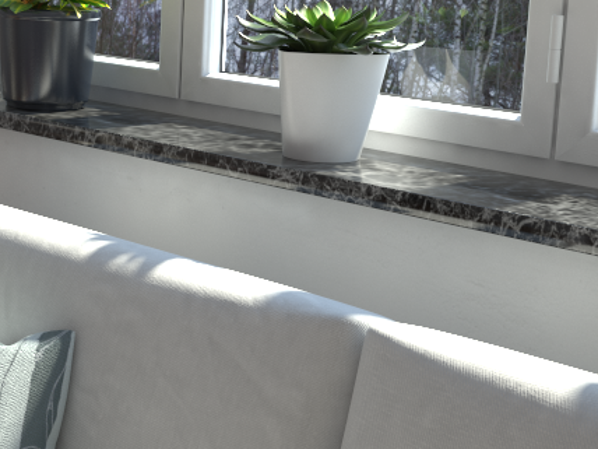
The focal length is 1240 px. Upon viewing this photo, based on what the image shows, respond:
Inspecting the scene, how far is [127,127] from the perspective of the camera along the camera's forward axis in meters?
2.07

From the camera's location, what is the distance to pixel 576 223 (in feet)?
4.91

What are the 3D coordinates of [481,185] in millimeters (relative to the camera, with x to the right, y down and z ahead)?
(249, -55, 1713)

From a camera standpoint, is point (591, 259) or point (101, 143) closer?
point (591, 259)

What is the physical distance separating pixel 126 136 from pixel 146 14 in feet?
1.43

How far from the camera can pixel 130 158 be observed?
79.9 inches

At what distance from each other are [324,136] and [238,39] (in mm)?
447

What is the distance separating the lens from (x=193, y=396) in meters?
1.44

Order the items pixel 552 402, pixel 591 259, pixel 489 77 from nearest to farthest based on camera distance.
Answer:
1. pixel 552 402
2. pixel 591 259
3. pixel 489 77

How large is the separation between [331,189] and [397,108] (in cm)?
28

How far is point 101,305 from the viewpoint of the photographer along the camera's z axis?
61.9 inches

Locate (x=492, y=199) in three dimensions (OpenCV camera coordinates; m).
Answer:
(0.25, -0.03, 1.62)

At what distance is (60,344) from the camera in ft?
5.09

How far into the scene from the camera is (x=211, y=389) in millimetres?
1433

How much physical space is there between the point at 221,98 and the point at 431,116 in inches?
17.5

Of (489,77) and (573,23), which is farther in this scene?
(489,77)

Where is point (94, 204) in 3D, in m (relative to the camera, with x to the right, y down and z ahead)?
(-0.35, -0.03, 2.10)

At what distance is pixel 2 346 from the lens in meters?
1.54

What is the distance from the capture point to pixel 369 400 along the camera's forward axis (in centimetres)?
132

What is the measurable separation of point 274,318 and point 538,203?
15.9 inches

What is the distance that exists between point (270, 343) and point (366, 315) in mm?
113

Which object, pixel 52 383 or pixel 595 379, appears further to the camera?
pixel 52 383

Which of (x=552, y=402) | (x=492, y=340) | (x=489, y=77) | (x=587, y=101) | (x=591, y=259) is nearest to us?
(x=552, y=402)
